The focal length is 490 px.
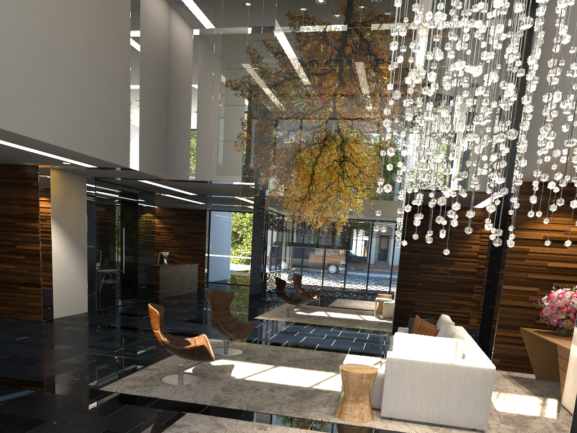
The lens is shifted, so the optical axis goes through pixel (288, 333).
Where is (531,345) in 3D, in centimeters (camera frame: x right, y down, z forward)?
(348, 17, 698)

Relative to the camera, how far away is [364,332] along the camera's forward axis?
9.18 meters

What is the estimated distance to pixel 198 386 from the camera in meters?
5.67

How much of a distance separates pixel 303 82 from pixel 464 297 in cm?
623

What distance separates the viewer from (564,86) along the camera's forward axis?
17.0 ft

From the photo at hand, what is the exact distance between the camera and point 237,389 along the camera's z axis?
564 centimetres

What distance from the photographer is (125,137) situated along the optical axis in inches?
317

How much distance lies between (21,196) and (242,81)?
175 inches

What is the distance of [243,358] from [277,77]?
15.1ft

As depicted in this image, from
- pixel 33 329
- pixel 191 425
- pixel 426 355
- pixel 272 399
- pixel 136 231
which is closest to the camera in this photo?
pixel 191 425

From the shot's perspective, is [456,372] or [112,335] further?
[112,335]

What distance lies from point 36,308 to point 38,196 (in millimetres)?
2041

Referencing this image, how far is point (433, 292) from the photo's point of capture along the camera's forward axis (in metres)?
11.6

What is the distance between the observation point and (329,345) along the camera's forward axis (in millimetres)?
8522

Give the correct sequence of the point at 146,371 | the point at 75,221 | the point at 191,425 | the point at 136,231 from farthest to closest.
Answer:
the point at 136,231 → the point at 75,221 → the point at 146,371 → the point at 191,425

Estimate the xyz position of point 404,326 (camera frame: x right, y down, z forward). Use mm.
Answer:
(2680, -152, 11246)

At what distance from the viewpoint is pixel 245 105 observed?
26.5ft

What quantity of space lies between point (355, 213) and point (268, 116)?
216 cm

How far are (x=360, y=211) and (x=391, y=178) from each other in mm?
692

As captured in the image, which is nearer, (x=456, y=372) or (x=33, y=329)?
(x=456, y=372)

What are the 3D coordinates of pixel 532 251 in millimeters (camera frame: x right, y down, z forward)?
(3550, -1193, 7060)

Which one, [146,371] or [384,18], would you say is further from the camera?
[384,18]

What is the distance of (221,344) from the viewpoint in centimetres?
805
